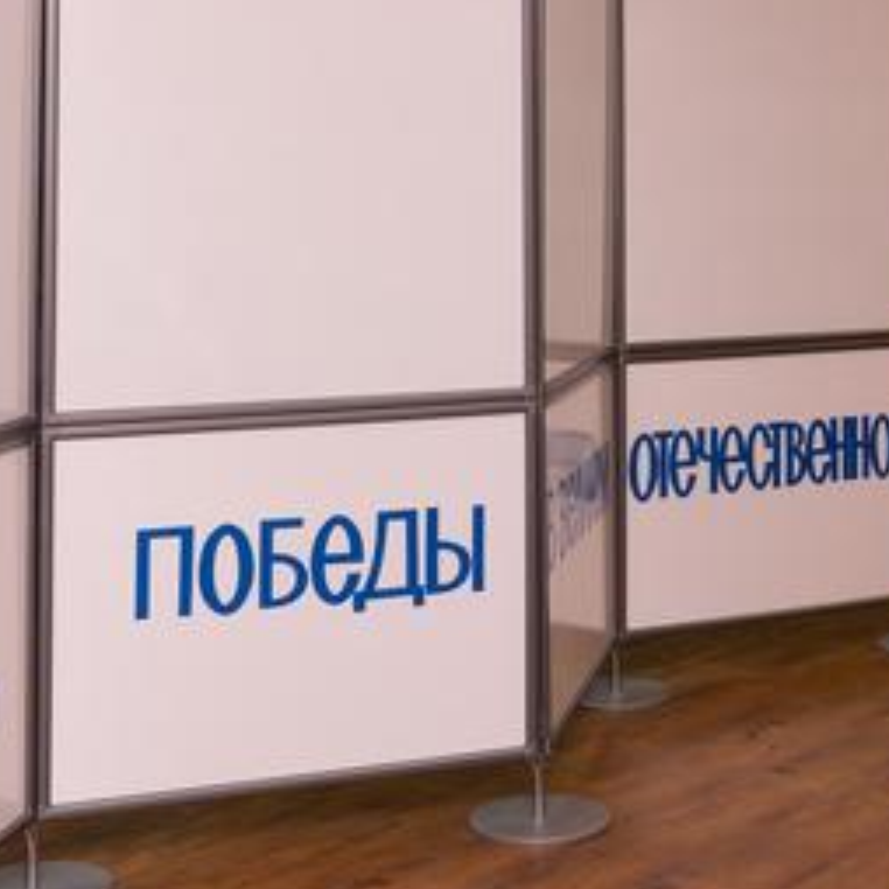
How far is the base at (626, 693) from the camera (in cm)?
412.0
